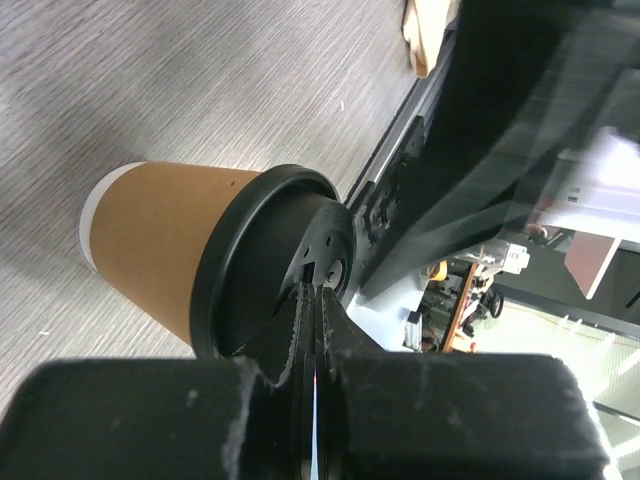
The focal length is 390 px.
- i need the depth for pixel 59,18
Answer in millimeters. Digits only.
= 142
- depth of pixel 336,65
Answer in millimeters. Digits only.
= 329
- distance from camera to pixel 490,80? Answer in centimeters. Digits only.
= 13.0
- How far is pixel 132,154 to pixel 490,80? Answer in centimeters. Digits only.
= 15.5
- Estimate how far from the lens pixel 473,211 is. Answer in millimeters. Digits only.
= 156
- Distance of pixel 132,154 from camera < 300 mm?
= yes
